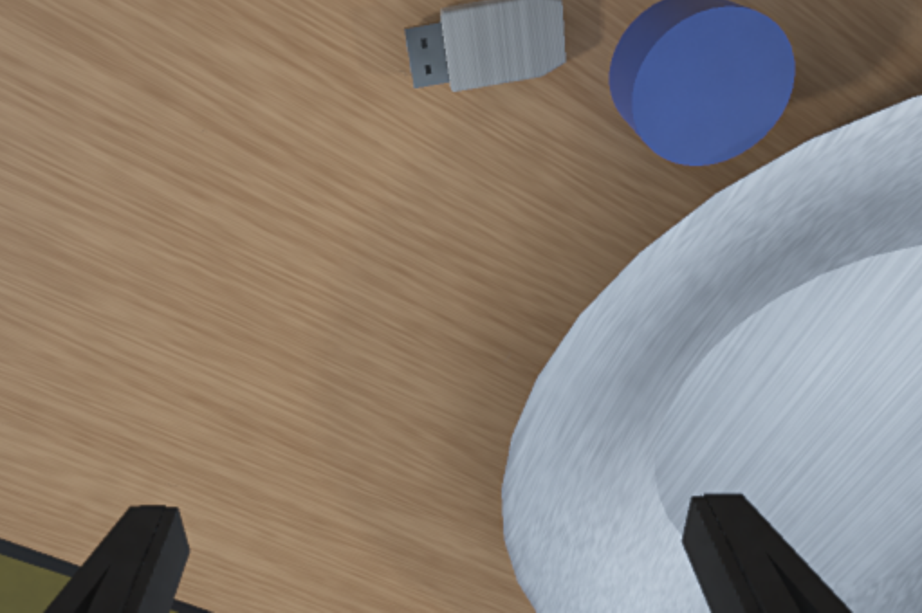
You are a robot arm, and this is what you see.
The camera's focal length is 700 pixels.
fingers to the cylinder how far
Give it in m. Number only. 0.116
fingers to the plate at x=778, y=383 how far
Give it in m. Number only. 0.168
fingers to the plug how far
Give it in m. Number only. 0.115
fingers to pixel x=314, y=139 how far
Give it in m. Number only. 0.118
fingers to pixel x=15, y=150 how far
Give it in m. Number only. 0.157
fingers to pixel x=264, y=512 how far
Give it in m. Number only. 0.179
